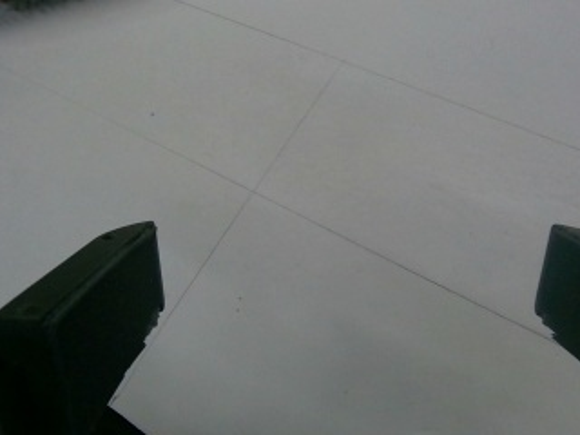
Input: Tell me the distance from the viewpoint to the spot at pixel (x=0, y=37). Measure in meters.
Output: It's about 0.260 m away.
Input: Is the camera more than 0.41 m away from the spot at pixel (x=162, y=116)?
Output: No.
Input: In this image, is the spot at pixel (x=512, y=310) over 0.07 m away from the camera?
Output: Yes.
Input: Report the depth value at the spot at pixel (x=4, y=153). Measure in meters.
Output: It's about 0.222 m away.
